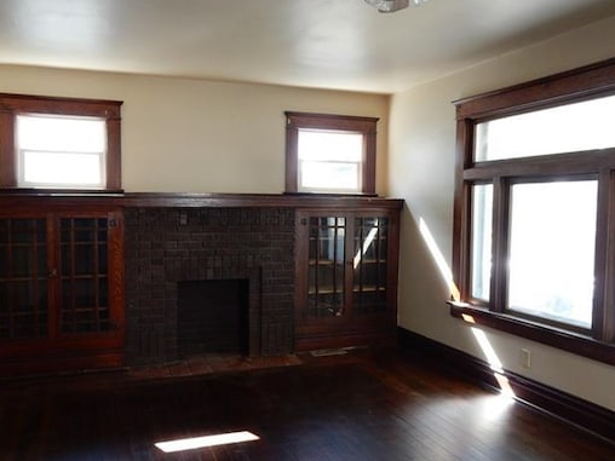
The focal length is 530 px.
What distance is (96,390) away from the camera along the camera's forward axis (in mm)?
4153

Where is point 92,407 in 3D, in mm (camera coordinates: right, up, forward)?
(-1551, -1276, 3801)

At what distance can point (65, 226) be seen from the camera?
4469mm

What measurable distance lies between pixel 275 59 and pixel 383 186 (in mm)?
2016

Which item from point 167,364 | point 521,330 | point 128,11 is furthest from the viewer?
point 167,364

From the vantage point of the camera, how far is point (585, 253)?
358 cm

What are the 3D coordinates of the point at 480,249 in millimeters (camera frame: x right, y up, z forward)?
(1459, -165, 4537)

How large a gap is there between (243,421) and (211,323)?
5.66 feet

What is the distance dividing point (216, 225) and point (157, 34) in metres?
1.80

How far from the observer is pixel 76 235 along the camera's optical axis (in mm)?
4516

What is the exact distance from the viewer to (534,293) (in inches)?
157

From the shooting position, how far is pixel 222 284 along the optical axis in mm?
5200

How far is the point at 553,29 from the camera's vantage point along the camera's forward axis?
11.7 ft

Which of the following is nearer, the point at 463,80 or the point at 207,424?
the point at 207,424

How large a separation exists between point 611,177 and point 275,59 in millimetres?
2571

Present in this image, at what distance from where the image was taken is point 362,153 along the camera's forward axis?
5668 millimetres

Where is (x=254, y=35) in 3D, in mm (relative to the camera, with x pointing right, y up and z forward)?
(-363, 1338, 3686)

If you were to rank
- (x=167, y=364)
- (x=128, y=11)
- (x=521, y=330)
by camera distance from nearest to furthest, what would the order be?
(x=128, y=11)
(x=521, y=330)
(x=167, y=364)

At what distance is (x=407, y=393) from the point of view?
417 centimetres

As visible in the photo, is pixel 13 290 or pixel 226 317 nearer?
pixel 13 290

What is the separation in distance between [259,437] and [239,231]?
2.12 metres

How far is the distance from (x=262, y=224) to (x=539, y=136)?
8.15 ft
